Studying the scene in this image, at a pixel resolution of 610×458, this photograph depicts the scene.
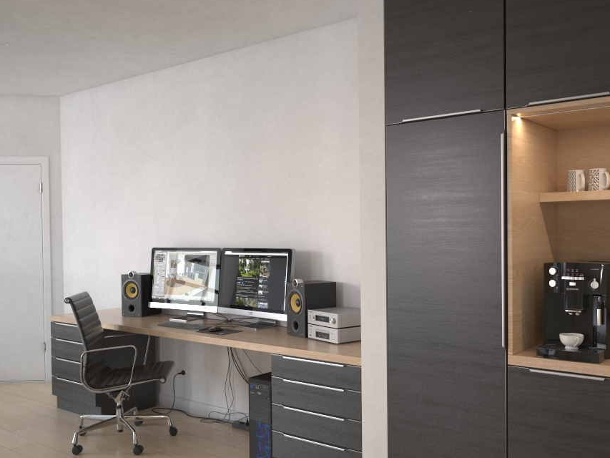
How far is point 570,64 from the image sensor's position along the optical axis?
8.30 ft

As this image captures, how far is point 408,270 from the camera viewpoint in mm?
3000

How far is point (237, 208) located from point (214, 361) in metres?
1.16

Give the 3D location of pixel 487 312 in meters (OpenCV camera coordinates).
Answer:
(0.80, 0.36, 2.75)

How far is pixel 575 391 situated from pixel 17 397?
4690 mm

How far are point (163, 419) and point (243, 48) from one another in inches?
109

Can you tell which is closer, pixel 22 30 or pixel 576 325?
pixel 576 325

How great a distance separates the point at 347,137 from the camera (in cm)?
396

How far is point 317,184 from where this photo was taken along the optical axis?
4110mm

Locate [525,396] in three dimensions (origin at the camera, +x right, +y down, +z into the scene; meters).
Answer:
(0.93, 0.70, 2.64)

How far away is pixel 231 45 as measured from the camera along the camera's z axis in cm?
448

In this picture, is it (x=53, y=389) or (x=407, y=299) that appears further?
(x=53, y=389)

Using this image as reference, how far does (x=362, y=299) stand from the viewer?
10.4 feet

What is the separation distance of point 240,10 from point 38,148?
3.16 m

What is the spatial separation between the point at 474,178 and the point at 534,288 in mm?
589

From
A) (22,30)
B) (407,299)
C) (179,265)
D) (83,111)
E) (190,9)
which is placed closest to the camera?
(407,299)

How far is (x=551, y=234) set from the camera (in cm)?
306

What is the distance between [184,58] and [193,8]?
3.52ft

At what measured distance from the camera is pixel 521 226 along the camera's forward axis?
9.08ft

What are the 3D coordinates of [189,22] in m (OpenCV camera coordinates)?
(-0.72, -1.28, 4.00)

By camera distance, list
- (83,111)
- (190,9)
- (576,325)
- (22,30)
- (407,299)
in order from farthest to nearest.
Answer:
(83,111)
(22,30)
(190,9)
(407,299)
(576,325)

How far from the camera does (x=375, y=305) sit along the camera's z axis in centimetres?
312
